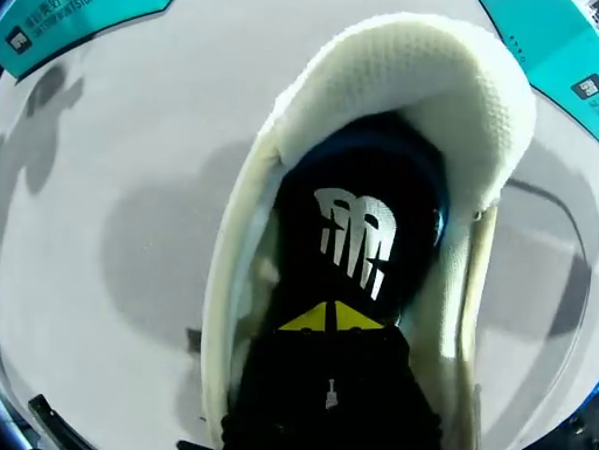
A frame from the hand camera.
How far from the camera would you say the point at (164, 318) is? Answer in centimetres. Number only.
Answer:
13.5
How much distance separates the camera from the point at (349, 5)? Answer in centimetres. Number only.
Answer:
16.1
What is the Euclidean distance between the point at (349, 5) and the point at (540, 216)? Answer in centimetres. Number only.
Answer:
27.8
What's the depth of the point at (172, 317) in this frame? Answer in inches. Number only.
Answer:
5.3
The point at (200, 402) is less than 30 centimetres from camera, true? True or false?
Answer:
true
